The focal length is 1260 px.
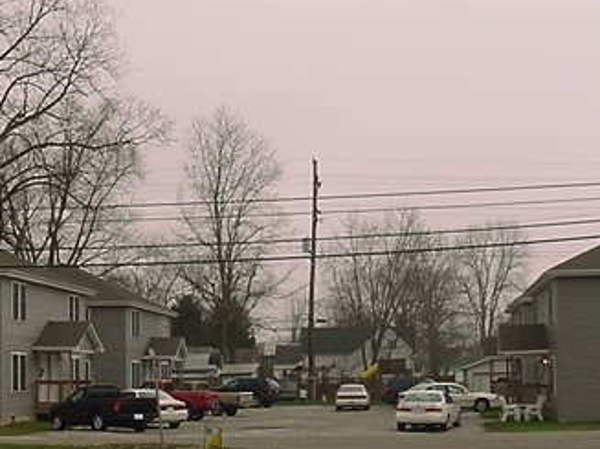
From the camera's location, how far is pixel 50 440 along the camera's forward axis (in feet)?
127

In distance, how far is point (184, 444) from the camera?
3563 cm

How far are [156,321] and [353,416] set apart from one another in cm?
1959

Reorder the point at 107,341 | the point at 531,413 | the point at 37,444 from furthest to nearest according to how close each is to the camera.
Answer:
the point at 107,341, the point at 531,413, the point at 37,444

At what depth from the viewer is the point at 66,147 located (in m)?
62.1

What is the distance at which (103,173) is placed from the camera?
6683 centimetres

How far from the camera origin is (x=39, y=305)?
54.0 meters

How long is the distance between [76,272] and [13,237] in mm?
5394

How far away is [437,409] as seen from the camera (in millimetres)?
44637

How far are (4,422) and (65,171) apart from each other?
57.4 feet

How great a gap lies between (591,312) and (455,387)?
20.6 meters

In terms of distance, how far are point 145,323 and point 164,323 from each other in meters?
5.10

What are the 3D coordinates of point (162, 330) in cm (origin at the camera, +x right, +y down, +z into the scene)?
(-842, 651, 7659)

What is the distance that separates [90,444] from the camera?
116 feet

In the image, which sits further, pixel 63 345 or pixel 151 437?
pixel 63 345

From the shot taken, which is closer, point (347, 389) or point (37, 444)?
point (37, 444)

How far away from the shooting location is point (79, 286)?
195 ft

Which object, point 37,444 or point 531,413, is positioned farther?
point 531,413

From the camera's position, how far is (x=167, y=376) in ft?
253

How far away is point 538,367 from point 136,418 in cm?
2055

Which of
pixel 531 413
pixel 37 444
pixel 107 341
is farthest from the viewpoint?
pixel 107 341

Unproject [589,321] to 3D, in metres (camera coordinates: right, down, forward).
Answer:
(11.37, 3.82, 49.24)

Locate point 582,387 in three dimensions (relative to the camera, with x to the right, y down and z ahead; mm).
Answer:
(11063, 6398, 49054)
